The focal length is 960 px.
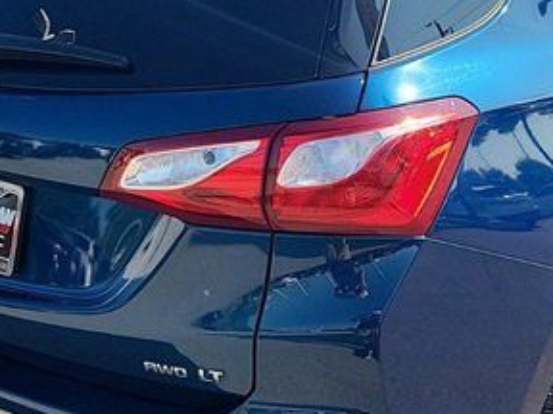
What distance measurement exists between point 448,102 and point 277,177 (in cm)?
35

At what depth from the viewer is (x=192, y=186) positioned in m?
1.67

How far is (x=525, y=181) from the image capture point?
186 cm

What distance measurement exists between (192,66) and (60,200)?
37 cm

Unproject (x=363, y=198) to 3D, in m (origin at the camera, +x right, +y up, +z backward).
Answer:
(0.15, 0.01, -1.63)

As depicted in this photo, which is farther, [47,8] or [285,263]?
[47,8]

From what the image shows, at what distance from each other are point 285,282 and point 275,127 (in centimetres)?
27

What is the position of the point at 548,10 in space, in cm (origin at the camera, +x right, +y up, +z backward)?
(60, 43, -209)

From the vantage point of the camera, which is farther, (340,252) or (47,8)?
(47,8)

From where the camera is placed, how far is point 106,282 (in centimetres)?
180

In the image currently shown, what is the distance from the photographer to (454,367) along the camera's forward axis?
69.6 inches

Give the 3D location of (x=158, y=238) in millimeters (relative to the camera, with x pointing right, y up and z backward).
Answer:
(-212, -57, -1727)

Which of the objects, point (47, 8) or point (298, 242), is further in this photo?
point (47, 8)

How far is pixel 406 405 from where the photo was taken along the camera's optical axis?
1.70 meters

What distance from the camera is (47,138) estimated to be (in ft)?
5.91

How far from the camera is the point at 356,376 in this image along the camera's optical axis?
64.9 inches

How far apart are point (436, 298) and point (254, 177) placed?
1.30 feet

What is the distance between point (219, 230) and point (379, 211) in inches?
11.0

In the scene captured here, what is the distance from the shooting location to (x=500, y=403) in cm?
187

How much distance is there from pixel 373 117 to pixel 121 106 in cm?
46

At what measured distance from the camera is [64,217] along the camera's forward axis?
1.84m
